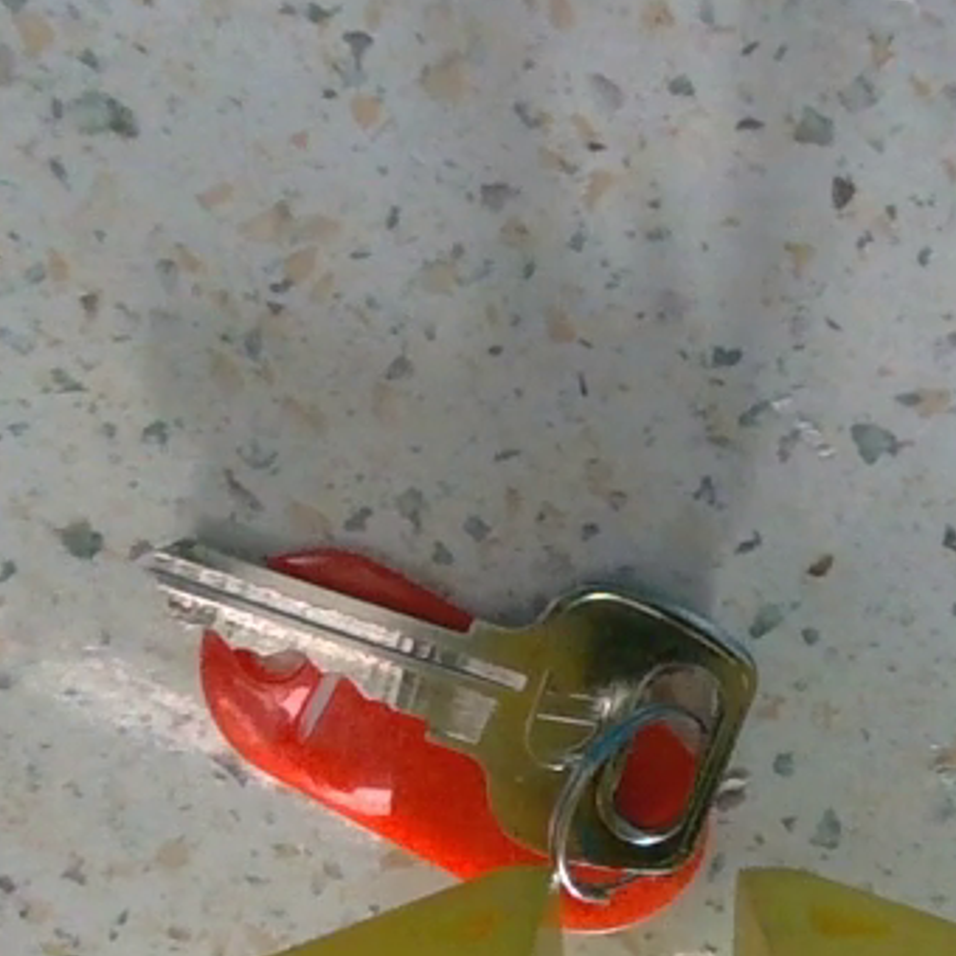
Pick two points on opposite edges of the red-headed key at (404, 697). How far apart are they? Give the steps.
True size ≈ 4.7 cm
Edge pixels: (206, 635), (710, 795)
Size in pixels = √((710 - 206)² + (795 - 635)²) = 529 px
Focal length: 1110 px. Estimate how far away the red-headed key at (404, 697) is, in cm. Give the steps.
Depth = focal length · true size / size in pixels = 1110 · 4.7 / 529 = 9.9 cm
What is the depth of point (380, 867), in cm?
10.2
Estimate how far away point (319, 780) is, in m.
0.098
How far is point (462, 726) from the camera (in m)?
0.097
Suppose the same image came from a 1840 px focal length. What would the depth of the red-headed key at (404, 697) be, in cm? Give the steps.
Depth = focal length · true size / size in pixels = 1840 · 4.7 / 529 = 16.3 cm
